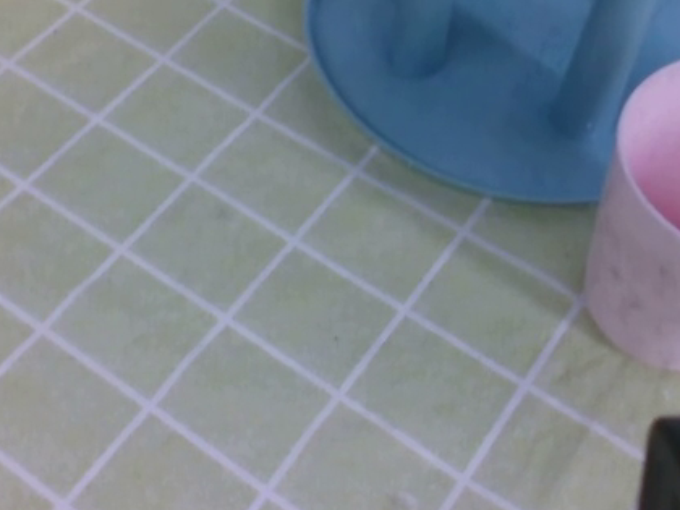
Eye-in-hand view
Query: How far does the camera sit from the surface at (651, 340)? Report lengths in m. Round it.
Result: 0.32 meters or so.
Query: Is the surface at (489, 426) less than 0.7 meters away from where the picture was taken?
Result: Yes.
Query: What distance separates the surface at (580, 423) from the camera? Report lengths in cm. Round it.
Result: The depth is 33 centimeters.
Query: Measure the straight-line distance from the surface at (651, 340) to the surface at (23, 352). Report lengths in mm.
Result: Approximately 207 millimeters.
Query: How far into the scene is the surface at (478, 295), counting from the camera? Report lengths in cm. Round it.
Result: It's about 35 centimeters away.
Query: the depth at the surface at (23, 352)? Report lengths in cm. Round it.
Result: About 33 centimeters from the camera.
